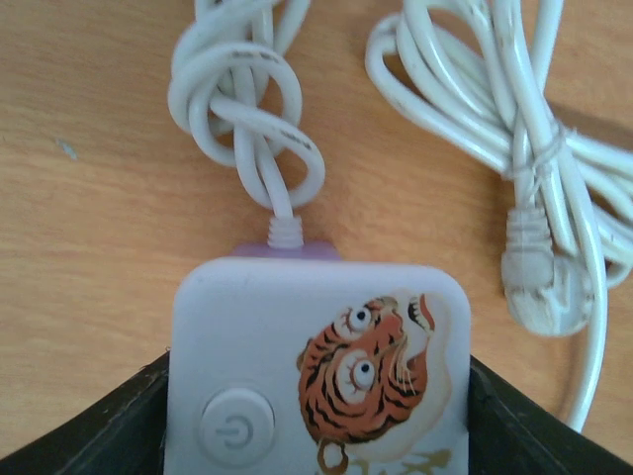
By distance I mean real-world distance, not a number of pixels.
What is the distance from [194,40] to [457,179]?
0.391 ft

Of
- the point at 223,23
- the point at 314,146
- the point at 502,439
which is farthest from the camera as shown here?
the point at 314,146

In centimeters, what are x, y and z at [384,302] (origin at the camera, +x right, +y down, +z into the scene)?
(1.3, 1.2, 7.1)

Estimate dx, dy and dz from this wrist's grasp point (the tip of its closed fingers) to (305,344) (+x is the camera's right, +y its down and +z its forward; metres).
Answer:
(-0.002, -0.014, -0.027)

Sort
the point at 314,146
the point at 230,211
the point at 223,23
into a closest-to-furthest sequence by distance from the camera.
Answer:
the point at 223,23 → the point at 314,146 → the point at 230,211

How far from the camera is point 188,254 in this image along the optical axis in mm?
163

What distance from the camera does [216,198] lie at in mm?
161

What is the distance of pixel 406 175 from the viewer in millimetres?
168

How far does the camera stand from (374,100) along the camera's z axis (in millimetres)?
163

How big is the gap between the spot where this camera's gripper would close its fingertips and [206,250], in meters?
0.087

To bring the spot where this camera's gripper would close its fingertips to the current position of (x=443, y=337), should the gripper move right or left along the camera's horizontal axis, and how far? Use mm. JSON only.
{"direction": "right", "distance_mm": 24}

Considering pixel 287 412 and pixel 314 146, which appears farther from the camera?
pixel 314 146

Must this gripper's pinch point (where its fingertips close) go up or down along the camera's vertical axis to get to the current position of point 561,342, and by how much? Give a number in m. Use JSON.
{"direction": "down", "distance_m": 0.019}

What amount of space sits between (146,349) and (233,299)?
0.119 m

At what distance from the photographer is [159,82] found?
5.99 inches

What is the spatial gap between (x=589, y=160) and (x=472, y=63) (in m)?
0.066

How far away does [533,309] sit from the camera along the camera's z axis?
15.2cm

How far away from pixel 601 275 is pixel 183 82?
177 millimetres

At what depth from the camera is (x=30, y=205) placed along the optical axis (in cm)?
15.3

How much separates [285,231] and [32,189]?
10.3cm

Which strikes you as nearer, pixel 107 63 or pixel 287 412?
pixel 287 412

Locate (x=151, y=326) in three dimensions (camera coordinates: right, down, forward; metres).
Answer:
(-0.069, 0.039, 0.165)

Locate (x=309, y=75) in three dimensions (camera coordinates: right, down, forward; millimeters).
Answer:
(-2, -65, 158)

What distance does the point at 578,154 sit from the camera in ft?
0.507

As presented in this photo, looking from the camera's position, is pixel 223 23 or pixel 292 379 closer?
pixel 292 379

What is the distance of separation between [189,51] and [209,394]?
10.3 centimetres

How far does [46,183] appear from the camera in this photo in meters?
0.153
